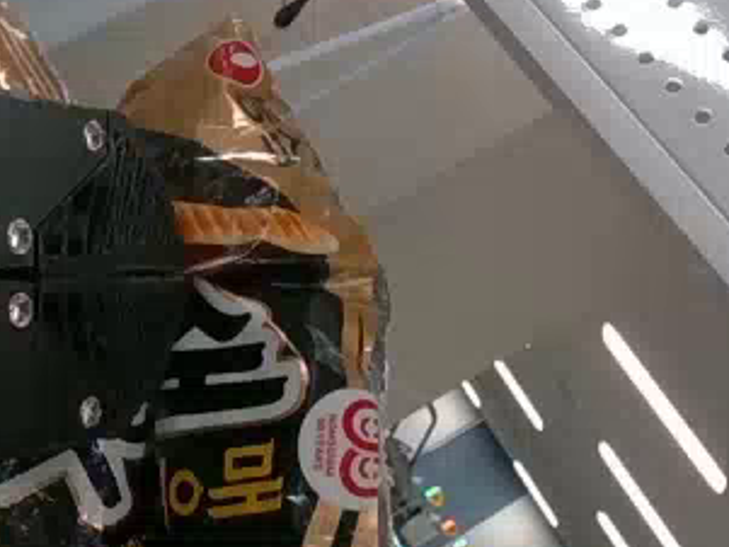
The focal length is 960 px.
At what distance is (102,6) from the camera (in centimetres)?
190.0

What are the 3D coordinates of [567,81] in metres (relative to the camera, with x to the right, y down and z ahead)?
(0.070, -0.066, 0.322)

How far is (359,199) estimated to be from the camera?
1522mm

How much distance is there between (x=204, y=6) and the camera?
1.826m

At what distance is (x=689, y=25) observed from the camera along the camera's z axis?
32.6 centimetres

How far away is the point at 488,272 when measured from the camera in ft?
5.876

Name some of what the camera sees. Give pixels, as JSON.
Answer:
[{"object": "snack bag", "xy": [250, 540]}]

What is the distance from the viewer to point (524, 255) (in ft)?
5.917

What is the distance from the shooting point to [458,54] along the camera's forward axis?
5.323 feet

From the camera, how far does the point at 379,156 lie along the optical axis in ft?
5.097
